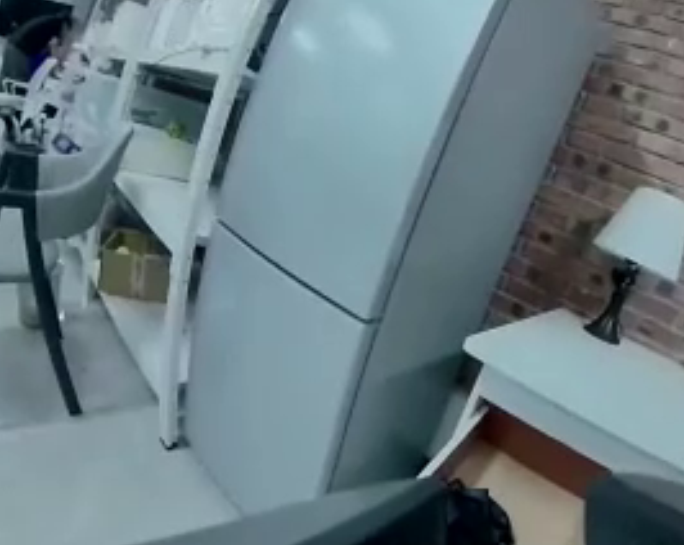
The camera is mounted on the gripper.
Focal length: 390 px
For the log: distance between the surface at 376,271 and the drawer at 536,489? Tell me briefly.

~46.3 centimeters

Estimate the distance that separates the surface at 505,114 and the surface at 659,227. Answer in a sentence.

That's roughly 40.8 centimeters.

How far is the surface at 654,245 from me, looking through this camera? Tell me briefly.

61.5 centimeters.

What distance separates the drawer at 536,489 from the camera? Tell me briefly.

55.1 centimeters or so.

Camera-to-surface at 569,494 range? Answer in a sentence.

I'd estimate 52.8 centimeters.

